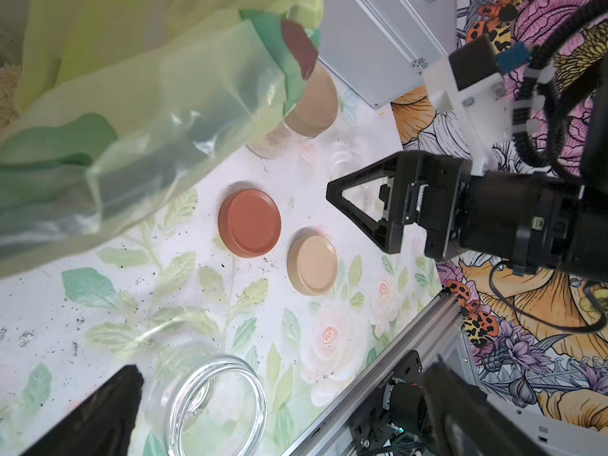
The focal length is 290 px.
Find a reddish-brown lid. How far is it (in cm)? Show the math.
Location: (248, 215)
Endpoints: (218, 230), (280, 215)
Size in the image = √((280 - 218)² + (230 - 215)²) = 64 px
Real size ≈ 8.4 cm
Distance = focal length × real size / size in the image = 290 × 8.4 / 64 = 38.1 cm
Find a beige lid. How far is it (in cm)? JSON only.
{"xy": [312, 255], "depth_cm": 41.5}
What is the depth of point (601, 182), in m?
0.160
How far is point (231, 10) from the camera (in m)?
0.083
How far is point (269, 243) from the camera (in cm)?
37.6
